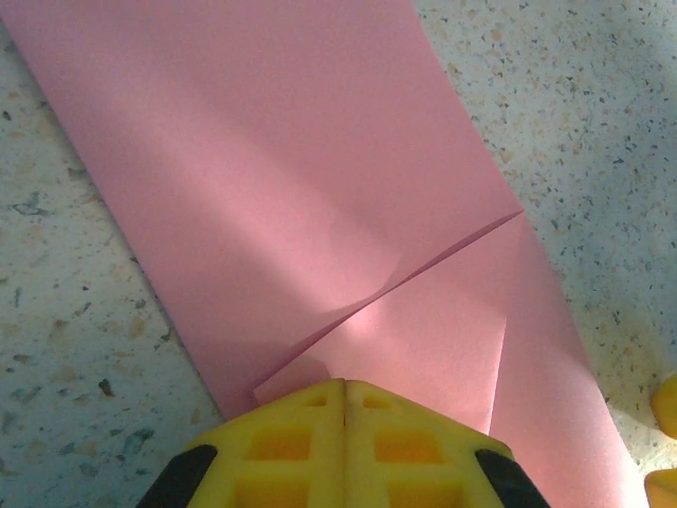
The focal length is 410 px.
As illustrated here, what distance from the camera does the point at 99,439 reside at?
0.08 metres

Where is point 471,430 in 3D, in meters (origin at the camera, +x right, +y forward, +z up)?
(0.023, 0.070, -0.030)

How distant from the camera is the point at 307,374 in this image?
94mm

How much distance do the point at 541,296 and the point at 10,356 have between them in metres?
0.13

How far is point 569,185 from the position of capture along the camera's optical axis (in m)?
0.13

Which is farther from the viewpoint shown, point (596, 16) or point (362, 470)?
point (596, 16)

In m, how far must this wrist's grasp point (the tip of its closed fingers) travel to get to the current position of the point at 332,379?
0.007

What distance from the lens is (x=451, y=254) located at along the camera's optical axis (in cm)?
11.3

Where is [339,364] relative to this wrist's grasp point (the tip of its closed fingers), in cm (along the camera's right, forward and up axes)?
(-0.1, 0.4, 0.8)

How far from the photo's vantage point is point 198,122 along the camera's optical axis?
3.65 inches

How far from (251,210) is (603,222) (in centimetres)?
11.8

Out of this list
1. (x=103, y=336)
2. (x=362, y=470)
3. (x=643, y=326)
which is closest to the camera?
(x=362, y=470)

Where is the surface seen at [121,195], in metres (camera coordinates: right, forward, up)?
(-0.045, 0.085, 0.012)

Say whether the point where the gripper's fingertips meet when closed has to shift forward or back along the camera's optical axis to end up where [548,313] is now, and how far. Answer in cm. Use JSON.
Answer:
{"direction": "forward", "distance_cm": 2.9}

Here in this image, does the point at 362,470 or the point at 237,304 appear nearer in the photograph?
the point at 362,470

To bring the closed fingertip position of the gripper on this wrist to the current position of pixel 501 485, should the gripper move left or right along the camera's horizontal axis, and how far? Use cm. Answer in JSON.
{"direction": "right", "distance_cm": 2.1}

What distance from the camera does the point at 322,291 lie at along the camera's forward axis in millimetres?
98

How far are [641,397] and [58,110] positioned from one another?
0.591ft

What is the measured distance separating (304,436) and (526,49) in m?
0.14

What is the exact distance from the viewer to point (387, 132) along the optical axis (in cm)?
11.1

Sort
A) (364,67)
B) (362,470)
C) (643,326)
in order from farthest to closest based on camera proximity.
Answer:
(643,326) → (364,67) → (362,470)

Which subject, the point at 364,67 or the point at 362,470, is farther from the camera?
the point at 364,67

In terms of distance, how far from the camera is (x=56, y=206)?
81 mm

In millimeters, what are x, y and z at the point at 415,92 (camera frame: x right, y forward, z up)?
(22, 117, 46)

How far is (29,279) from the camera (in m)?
0.08

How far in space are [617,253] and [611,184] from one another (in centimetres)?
2.4

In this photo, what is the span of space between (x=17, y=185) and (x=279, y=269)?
0.177ft
